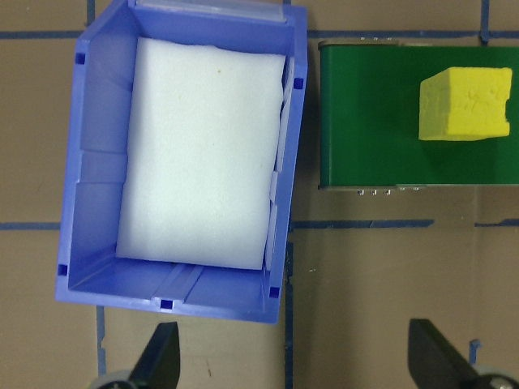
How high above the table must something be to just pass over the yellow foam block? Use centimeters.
Measured up from the table, the highest point of the yellow foam block is at 13.3 centimetres.
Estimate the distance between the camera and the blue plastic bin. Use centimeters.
From the lens, the blue plastic bin is about 37.2 centimetres away.
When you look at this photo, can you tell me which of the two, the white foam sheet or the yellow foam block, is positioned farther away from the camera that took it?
Of the two, the white foam sheet and the yellow foam block, the farther is the white foam sheet.
